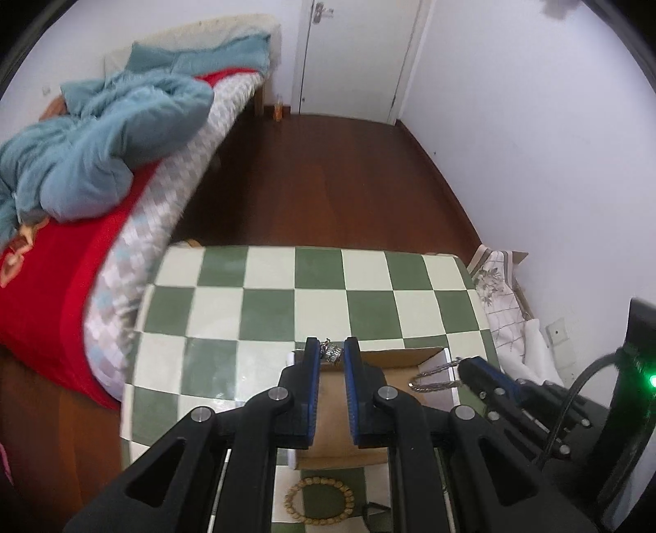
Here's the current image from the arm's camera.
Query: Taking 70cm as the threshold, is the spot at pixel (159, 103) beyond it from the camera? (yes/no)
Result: no
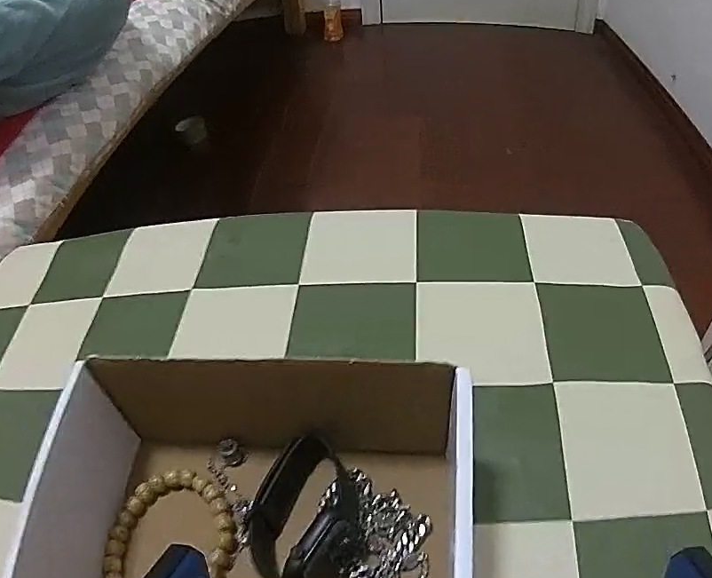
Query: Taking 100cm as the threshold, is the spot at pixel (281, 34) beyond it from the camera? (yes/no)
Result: yes
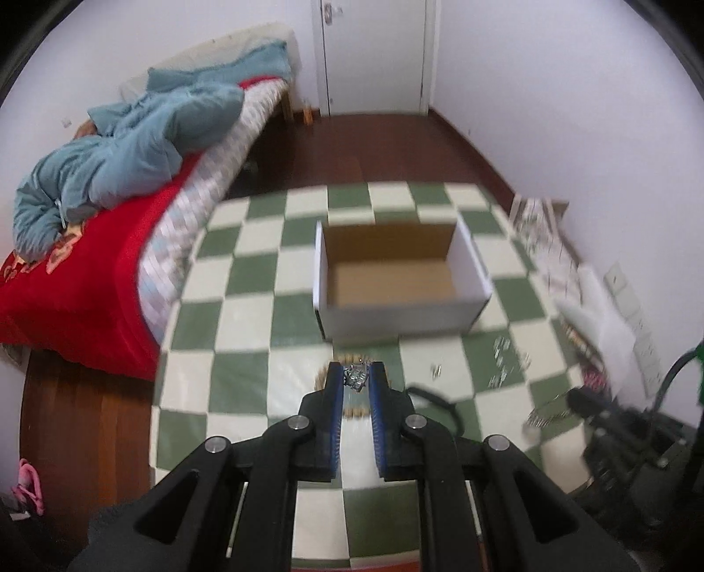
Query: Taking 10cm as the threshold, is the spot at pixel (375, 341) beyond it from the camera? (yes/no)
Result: yes
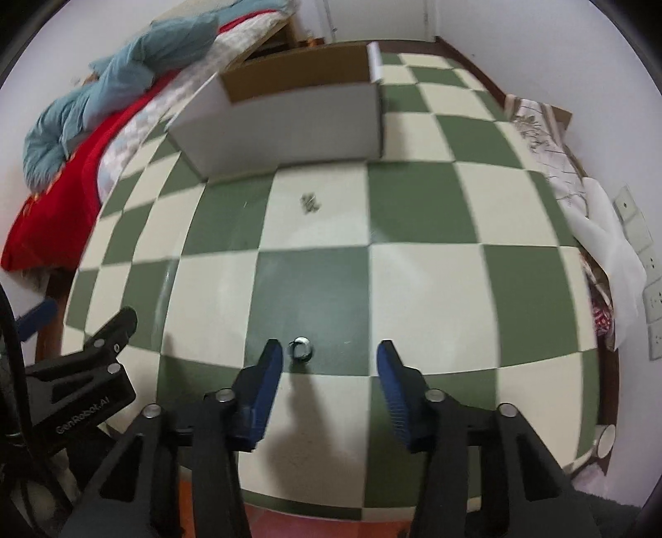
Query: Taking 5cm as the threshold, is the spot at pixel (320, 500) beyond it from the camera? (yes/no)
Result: yes
